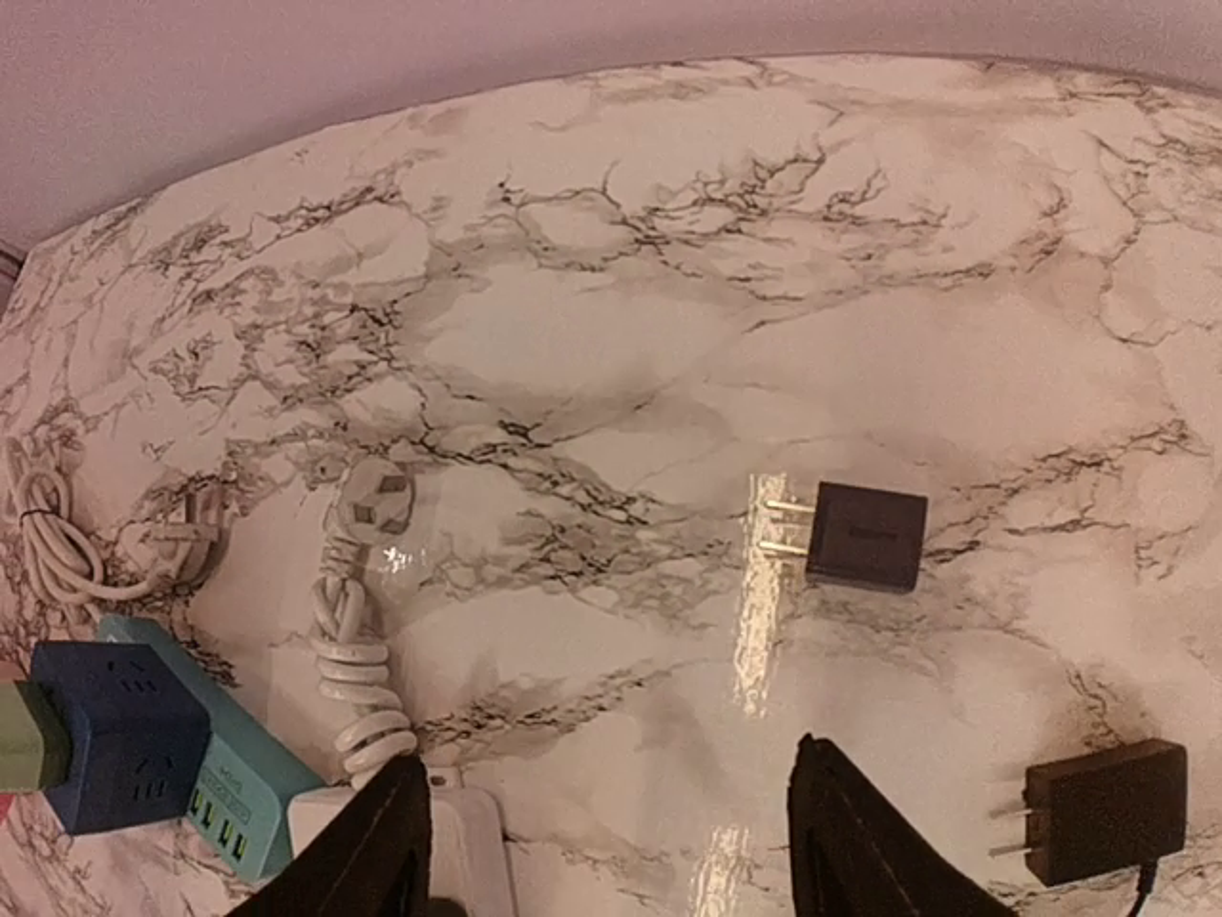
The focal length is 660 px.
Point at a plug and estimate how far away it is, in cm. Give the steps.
Location: (867, 533)
Edges: (838, 584), (848, 485)
Span in the image = sqrt((848 - 838)**2 + (584 - 485)**2) = 100 px
Real span ~ 2.8 cm
Distance from the camera = focal length * real span / span in the image = 660 * 2.8 / 100 = 18.5 cm
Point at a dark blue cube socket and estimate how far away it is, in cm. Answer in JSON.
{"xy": [138, 726], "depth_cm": 18.8}
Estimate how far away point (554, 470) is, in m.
0.241
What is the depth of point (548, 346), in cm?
25.7
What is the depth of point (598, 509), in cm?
23.2
